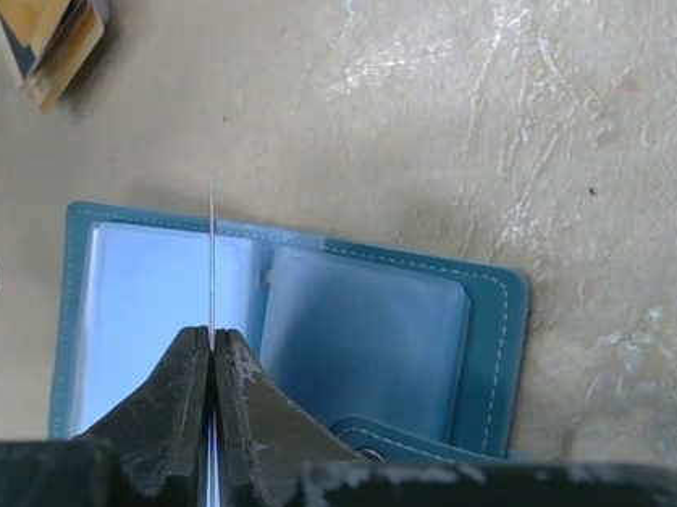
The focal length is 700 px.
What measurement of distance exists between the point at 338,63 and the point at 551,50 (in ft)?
0.201

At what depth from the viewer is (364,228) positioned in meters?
0.197

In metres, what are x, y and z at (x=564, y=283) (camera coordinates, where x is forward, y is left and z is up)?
(0.164, -0.049, -0.006)

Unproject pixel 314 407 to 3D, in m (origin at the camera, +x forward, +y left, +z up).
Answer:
(0.196, 0.007, -0.042)

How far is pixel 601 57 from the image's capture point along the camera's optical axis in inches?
6.29

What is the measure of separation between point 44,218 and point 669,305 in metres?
0.255

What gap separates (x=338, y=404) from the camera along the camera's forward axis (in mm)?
191

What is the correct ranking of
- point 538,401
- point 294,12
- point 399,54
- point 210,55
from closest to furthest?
point 538,401
point 399,54
point 294,12
point 210,55

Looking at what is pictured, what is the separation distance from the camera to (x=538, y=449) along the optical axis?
0.168 meters

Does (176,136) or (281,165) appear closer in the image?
(281,165)

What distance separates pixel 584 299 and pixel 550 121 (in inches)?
1.58

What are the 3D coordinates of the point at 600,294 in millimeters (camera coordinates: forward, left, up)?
(160, -54, -9)

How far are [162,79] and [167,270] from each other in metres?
0.079

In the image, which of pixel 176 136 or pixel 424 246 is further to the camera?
pixel 176 136

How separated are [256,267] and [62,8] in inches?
5.23

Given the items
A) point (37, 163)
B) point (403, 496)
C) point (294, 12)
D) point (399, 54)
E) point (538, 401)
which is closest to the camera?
point (403, 496)

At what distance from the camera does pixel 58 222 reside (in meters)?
0.299

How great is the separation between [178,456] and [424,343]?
105 mm

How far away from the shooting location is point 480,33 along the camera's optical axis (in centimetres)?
17.7

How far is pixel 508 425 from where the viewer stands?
169mm

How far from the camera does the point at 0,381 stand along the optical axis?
33.0 cm

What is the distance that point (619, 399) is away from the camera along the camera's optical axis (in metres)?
0.157
